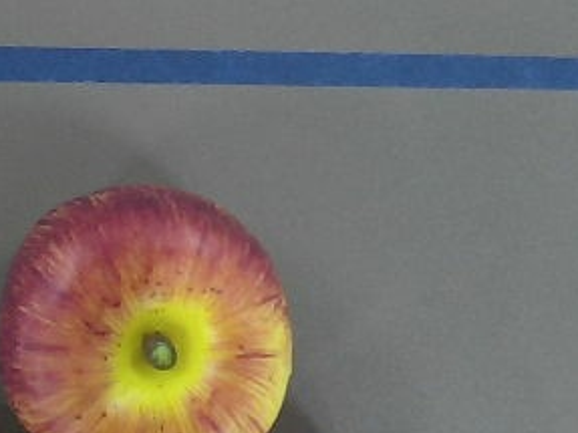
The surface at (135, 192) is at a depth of 21 centimetres.
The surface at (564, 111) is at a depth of 29 centimetres.
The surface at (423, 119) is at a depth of 27 centimetres.
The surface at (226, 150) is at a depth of 26 centimetres.
